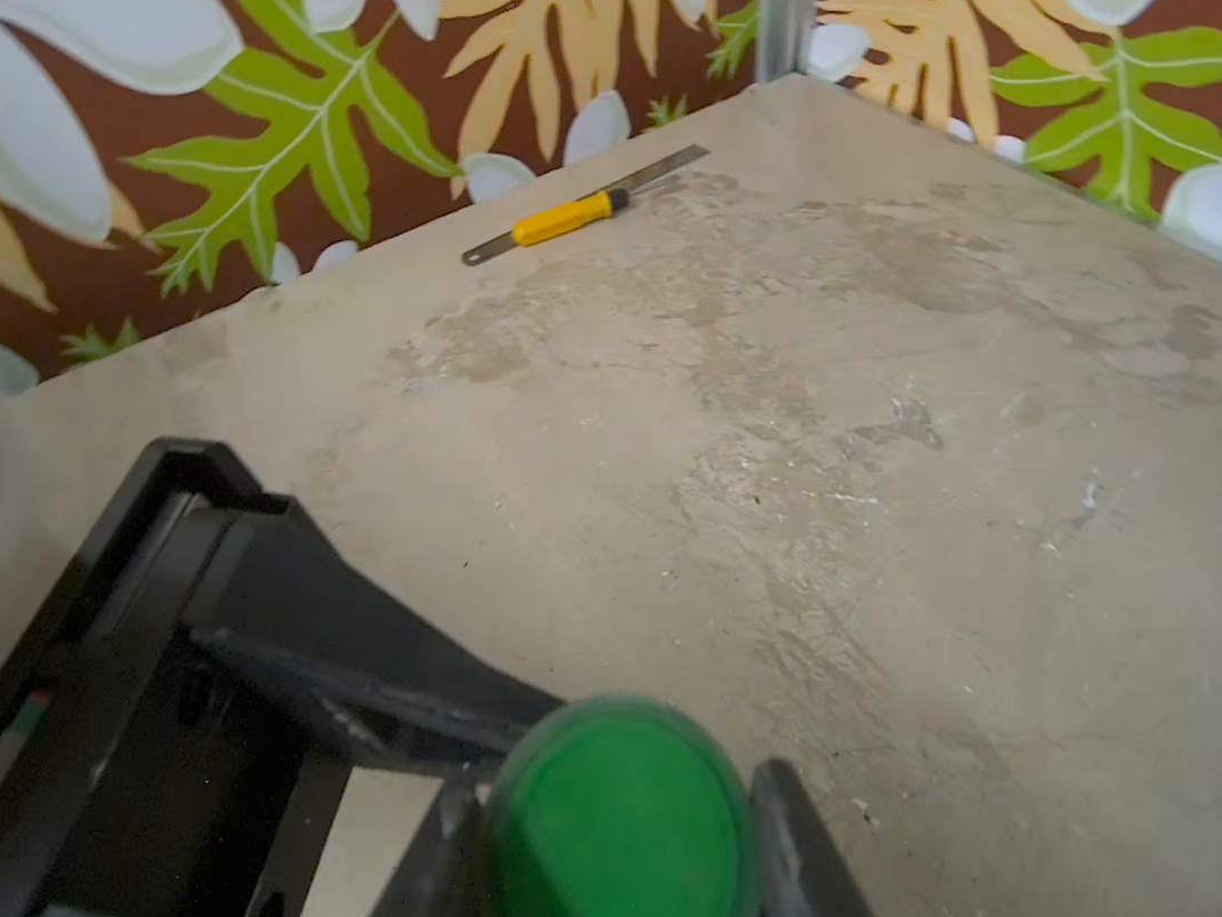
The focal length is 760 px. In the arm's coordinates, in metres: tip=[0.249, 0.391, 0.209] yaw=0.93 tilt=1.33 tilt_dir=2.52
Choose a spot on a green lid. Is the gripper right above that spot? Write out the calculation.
Green lid: pixel (621, 903)
Where the gripper would land: (610, 812)
Error right in the picture ≈ 0.002 m
Error up in the picture ≈ -0.011 m
Picture right, in the arm's axes = (cos(yaw), sin(yaw)) = (cos(0.93), sin(0.93)) = (0.598, 0.802)
Picture up, in the arm's axes = (-sin(yaw), cos(yaw)) = (-0.802, 0.598)
Move = error right × picture right + error up × picture up = 0.002 × (0.598, 0.802) + (-0.011) × (-0.802, 0.598) = (0.010, -0.005) m
New position = tip + move = (0.249, 0.391) + (0.010, -0.005) = (0.259, 0.386) m
Length of the move = √(0.010² + (-0.005)²) = 0.011 m
Lined up (within 0.02 m)? 0.011 < 0.02, so yes
